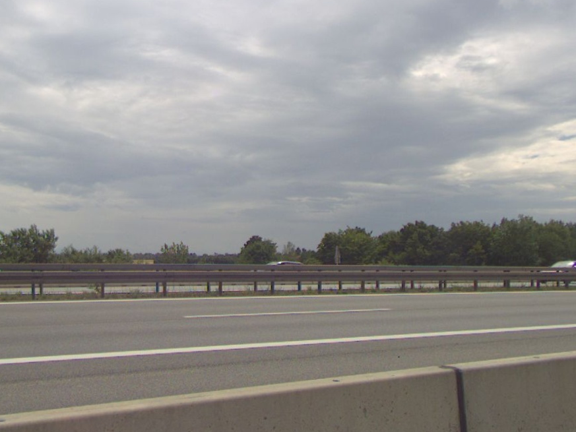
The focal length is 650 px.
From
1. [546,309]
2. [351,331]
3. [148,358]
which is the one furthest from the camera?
[546,309]

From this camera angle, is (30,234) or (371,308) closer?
(371,308)

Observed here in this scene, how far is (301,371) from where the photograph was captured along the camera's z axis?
25.1 feet

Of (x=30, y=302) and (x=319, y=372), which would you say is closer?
(x=319, y=372)

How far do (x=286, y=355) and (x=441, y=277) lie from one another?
73.0 ft

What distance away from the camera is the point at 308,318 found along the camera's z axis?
43.5ft

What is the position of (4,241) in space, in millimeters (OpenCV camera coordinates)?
(-22015, 1860, 47785)

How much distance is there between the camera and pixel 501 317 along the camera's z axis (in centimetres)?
1479

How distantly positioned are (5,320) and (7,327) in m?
0.67

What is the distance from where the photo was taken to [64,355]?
7.87 meters

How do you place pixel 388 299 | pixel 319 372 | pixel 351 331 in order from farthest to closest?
pixel 388 299
pixel 351 331
pixel 319 372

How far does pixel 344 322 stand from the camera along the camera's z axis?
41.0 ft

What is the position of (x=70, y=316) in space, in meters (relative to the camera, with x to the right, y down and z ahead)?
(-4.14, 1.84, 11.86)

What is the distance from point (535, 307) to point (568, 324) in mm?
4134

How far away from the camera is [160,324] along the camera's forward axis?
11051mm

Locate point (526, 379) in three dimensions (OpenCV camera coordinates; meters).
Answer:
(1.45, 0.98, 4.39)

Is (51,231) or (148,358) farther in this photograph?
(51,231)

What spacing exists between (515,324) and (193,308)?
6302mm

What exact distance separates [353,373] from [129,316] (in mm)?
5854

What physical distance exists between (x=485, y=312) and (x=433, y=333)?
4560 mm

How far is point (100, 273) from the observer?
57.6ft

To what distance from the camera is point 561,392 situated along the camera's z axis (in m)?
4.59

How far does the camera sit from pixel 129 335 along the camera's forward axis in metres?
9.62
